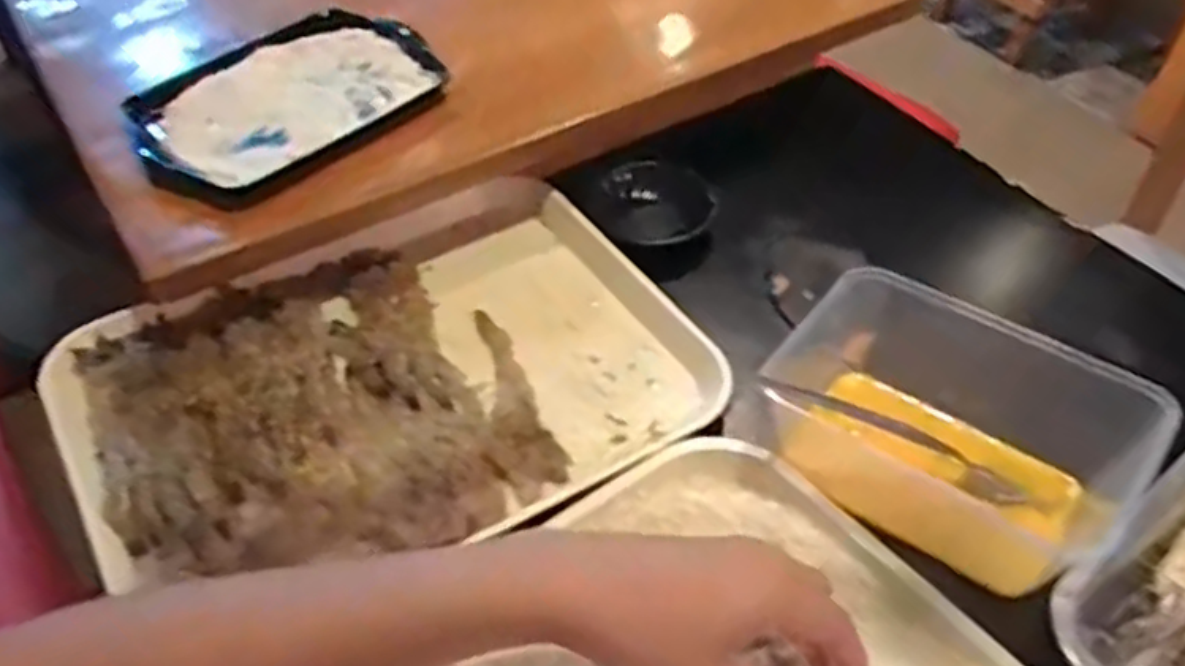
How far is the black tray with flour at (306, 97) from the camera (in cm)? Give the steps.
Edges: (145, 171), (425, 41)
Physical size ≈ 20.2 cm
Apparent size = √((425 − 145)² + (171 − 41)²) = 309 px
Focal length ≈ 910 px
Depth = focal length × physical size / apparent size = 910 × 20.2 / 309 = 59.5 cm
